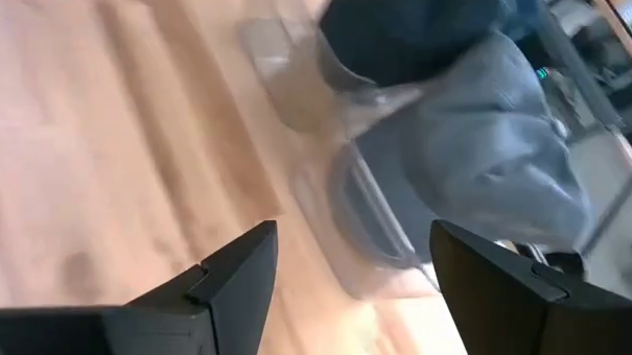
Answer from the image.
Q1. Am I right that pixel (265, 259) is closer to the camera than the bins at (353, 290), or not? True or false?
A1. true

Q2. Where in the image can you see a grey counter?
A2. I can't see the grey counter here.

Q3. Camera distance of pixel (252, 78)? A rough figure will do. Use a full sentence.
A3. The distance from the camera to pixel (252, 78) is 353 mm.

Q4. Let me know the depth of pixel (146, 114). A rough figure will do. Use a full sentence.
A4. The depth of pixel (146, 114) is 277 mm.

